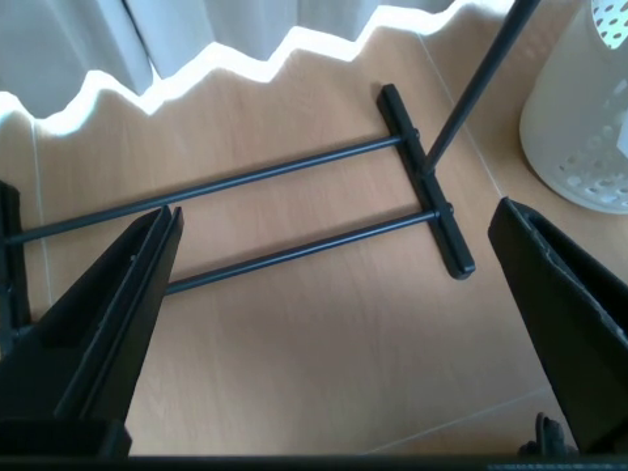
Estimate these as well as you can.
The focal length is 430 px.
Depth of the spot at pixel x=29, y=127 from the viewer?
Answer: ~0.83 meters
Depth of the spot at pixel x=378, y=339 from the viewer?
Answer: ~0.72 meters
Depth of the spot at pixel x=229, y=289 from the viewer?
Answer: ~0.74 meters
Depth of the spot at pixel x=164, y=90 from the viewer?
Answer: ~0.87 meters
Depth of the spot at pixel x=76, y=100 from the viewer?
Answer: ~0.85 meters
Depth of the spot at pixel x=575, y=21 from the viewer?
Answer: ~0.65 meters
